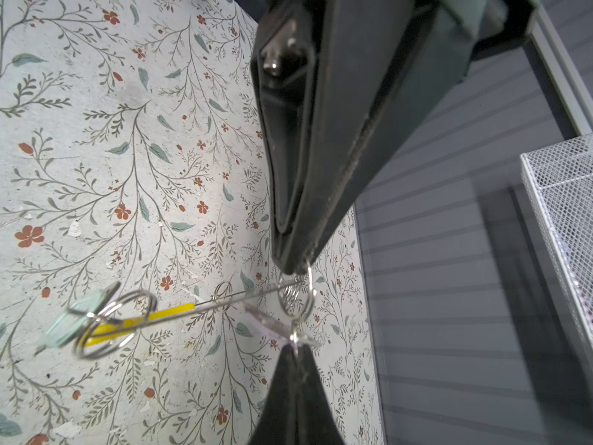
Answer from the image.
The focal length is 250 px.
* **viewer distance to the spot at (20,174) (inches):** 9
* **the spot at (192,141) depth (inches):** 14
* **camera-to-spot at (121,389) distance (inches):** 9
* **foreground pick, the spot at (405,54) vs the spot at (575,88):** spot at (405,54)
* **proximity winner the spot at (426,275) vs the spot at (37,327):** spot at (37,327)
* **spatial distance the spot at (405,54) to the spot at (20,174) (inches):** 13
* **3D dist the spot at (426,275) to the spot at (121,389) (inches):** 23
